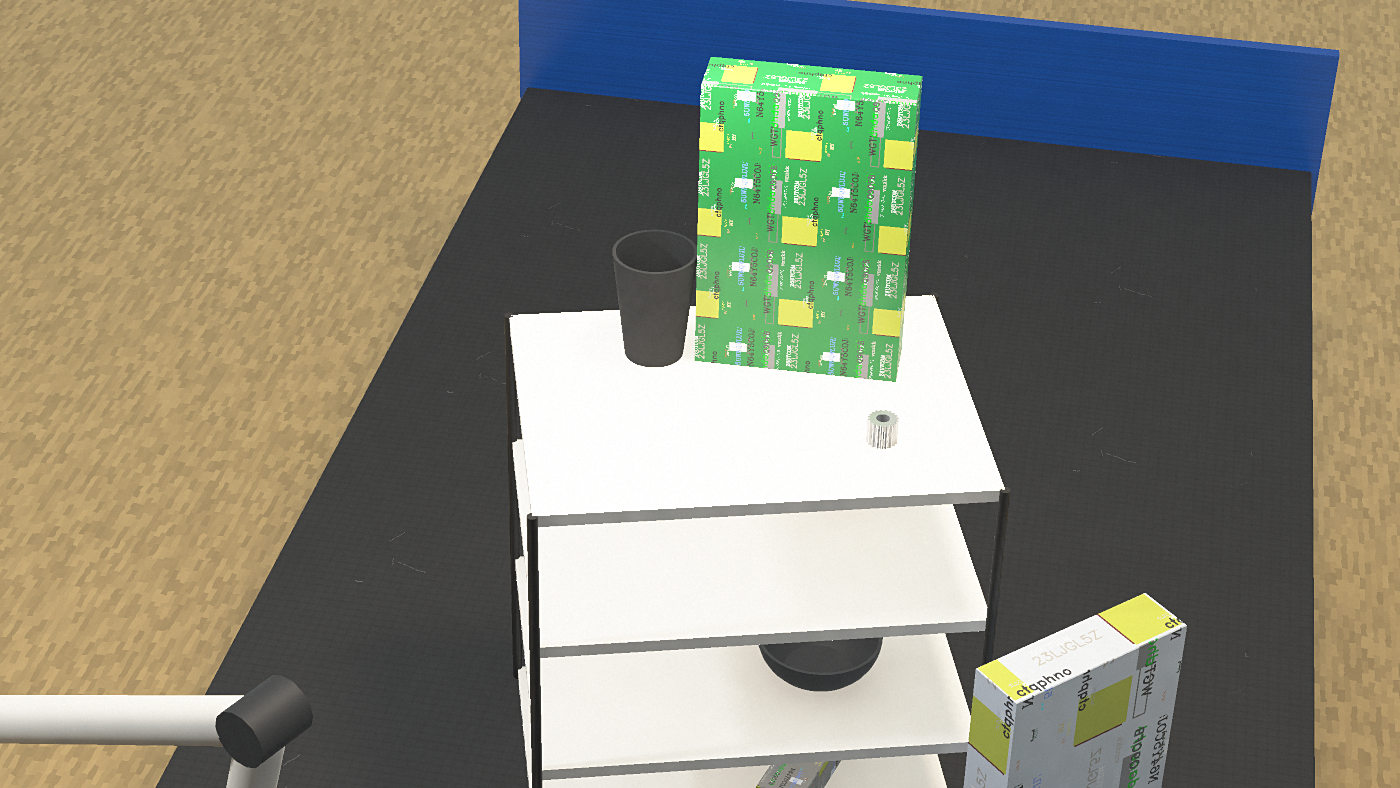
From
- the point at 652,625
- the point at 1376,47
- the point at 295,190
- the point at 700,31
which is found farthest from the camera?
the point at 1376,47

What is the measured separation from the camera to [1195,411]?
3101 mm

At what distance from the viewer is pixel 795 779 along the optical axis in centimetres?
248.9

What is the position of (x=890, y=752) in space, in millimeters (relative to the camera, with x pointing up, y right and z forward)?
(-324, 172, 2377)

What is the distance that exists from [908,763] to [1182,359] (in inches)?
33.03

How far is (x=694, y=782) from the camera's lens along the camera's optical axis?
2.54m

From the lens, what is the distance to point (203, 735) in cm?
211.7

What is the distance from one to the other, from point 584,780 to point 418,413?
0.67 metres

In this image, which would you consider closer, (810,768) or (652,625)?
(652,625)

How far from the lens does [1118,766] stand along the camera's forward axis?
7.719 ft

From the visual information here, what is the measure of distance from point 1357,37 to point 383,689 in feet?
11.19

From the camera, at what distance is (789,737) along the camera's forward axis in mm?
2381

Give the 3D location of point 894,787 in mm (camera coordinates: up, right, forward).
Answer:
(-379, 188, 2536)

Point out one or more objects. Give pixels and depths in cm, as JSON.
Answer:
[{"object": "cup", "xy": [654, 294], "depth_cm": 231.3}]

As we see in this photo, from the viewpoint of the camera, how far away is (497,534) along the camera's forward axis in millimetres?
2875

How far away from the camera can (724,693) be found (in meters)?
2.43

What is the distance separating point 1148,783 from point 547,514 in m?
0.63

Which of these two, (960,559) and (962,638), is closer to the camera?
(960,559)
